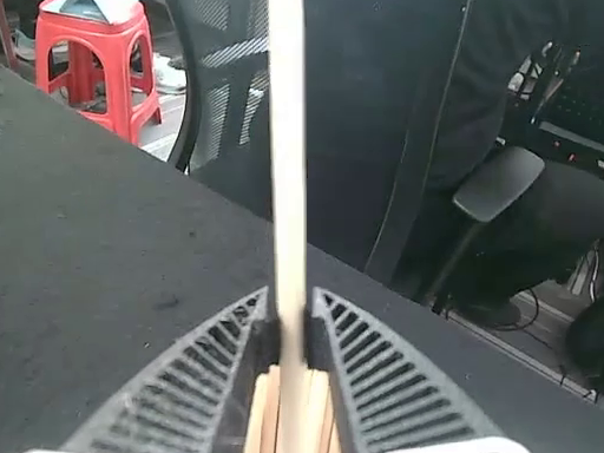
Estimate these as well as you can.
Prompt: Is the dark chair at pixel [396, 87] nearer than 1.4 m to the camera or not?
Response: yes

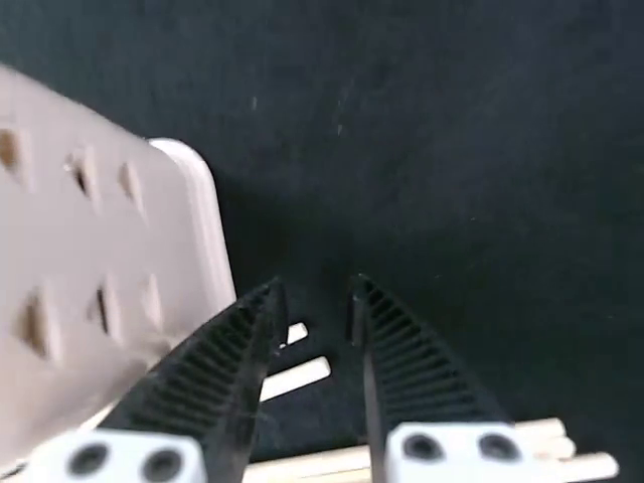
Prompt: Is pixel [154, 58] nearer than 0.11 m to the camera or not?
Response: no

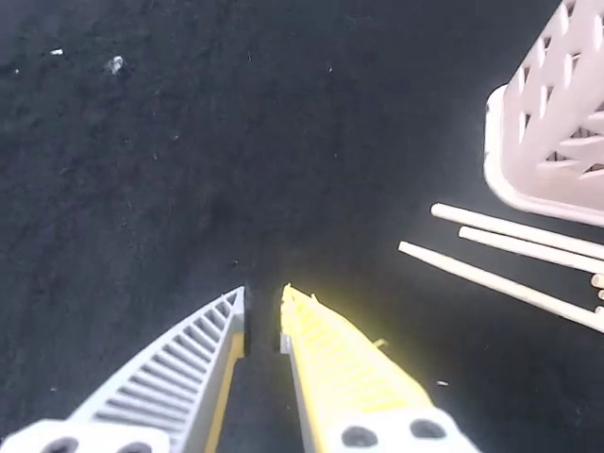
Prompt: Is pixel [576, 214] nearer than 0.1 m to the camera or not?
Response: no

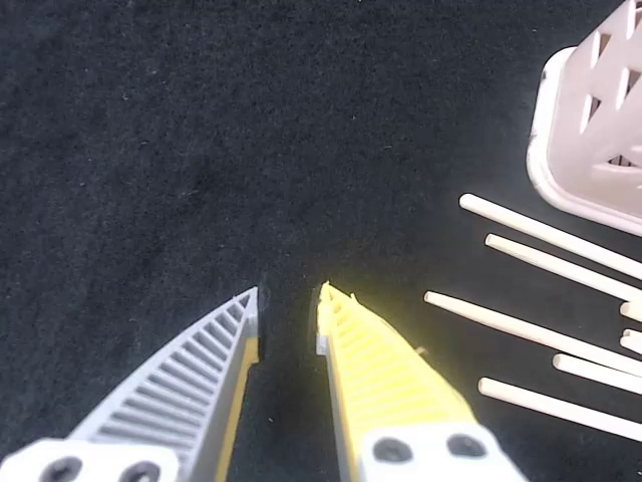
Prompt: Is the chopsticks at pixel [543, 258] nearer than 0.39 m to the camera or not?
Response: yes

